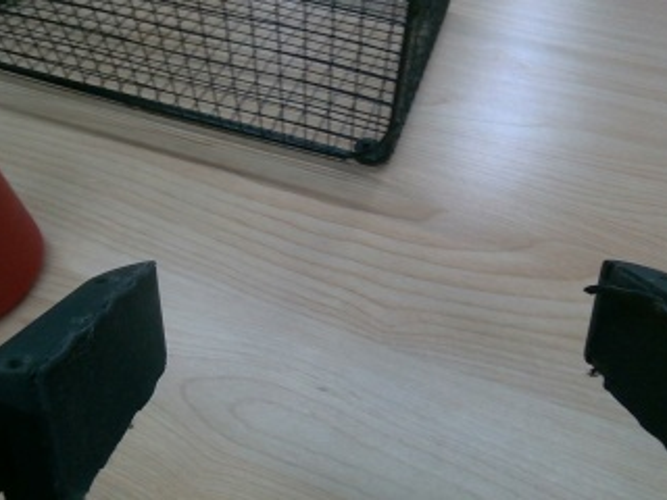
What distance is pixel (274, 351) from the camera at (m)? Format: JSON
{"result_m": 0.187}
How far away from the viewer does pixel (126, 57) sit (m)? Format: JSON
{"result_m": 0.311}
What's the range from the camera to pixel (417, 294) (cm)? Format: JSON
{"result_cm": 20.6}
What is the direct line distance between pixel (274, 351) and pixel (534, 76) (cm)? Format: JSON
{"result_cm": 26.7}
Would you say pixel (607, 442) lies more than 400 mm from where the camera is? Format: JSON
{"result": false}
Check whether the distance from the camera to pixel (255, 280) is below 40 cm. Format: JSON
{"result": true}
